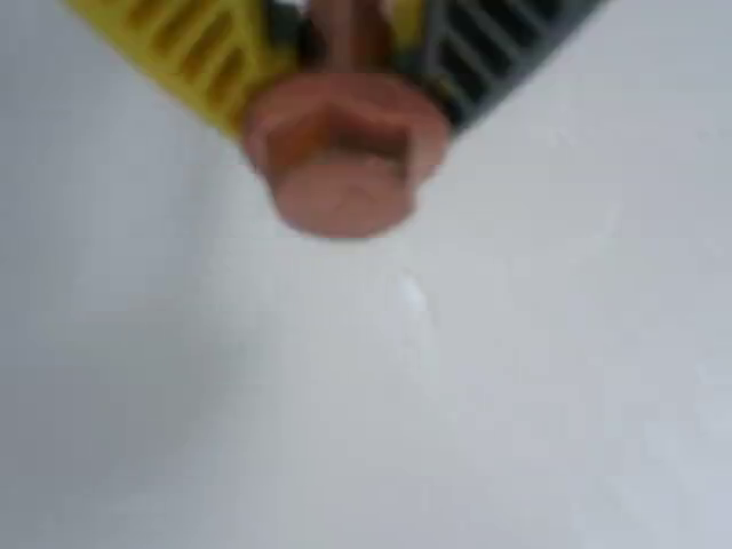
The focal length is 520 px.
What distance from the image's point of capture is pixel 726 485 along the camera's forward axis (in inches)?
7.46

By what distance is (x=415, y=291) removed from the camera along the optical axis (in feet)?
0.535

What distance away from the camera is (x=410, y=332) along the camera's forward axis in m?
0.167

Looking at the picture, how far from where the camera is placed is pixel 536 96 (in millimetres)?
142

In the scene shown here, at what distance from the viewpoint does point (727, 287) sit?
163 millimetres

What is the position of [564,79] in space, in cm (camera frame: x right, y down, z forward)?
(5.7, -5.1, 14.0)

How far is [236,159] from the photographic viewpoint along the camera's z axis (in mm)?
148

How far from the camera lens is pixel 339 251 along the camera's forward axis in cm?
15.8

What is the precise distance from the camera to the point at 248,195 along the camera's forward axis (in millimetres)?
152

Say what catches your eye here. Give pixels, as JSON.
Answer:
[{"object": "copper-coloured hex-head metal bolt", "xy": [344, 160]}]
